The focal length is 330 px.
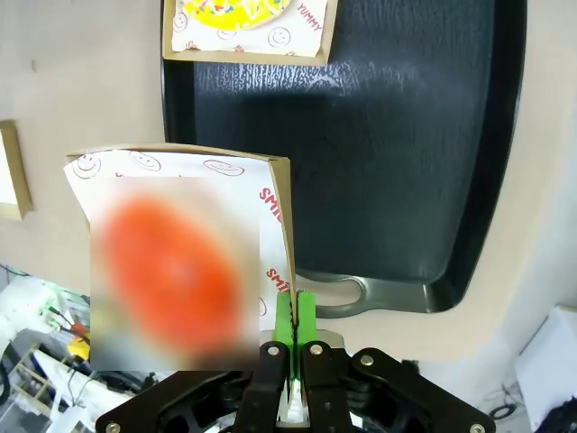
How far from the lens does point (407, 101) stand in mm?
238

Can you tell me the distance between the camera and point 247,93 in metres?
0.26

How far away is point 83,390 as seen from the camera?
0.82 metres

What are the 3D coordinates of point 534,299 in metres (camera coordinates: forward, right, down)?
(1.258, 1.201, 0.371)

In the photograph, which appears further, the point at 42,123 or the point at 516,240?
the point at 42,123

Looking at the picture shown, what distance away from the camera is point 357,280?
325mm

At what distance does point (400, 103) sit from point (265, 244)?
0.18m

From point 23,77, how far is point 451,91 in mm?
485

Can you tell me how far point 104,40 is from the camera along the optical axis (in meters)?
0.26

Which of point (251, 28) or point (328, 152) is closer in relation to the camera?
point (251, 28)

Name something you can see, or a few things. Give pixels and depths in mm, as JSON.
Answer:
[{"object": "shallow cardboard box", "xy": [281, 226], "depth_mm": 132}]

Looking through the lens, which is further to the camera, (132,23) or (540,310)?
(540,310)

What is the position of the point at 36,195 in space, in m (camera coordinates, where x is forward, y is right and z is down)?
(0.374, -0.367, -0.042)

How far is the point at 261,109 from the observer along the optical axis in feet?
0.86

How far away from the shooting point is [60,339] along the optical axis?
79.2 cm

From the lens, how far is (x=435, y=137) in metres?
0.25

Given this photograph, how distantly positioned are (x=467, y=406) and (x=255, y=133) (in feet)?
0.83

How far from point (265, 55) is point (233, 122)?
70 millimetres
